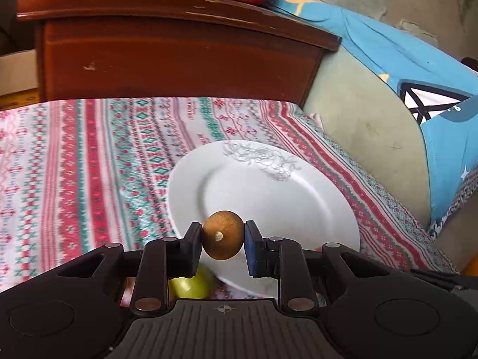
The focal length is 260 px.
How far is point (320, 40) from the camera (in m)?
0.39
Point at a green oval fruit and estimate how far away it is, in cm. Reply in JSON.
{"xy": [198, 287], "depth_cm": 16.3}
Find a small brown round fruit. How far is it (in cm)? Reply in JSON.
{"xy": [223, 229], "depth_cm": 14.2}
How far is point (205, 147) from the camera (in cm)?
30.0
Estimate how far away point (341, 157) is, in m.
0.38
